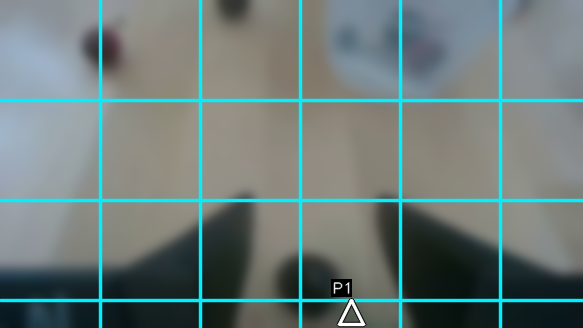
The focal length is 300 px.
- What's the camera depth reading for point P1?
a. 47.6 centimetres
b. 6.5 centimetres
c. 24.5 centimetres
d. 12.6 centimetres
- d
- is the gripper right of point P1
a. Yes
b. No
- b
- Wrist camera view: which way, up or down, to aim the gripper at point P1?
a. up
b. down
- b
